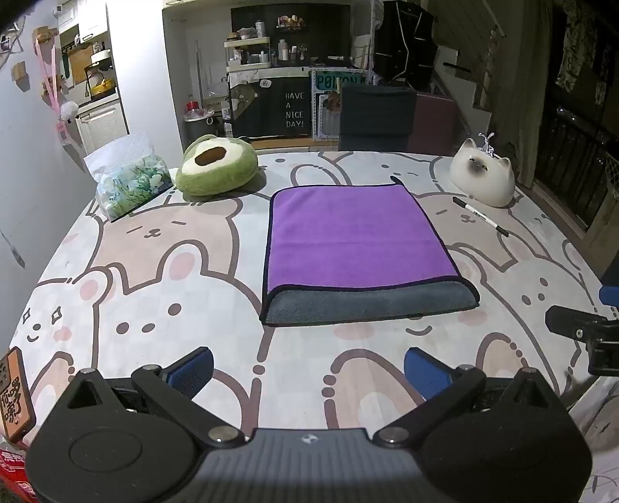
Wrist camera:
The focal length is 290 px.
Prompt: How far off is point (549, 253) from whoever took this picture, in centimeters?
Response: approx. 45.6 centimeters

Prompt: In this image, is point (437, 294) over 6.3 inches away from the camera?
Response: yes

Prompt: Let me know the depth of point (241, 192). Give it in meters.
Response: approx. 0.572 meters

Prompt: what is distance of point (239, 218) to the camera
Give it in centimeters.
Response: approx. 50.8 centimeters

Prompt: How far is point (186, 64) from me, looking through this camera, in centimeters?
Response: approx. 171.9 centimeters

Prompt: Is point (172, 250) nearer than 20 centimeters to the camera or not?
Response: no

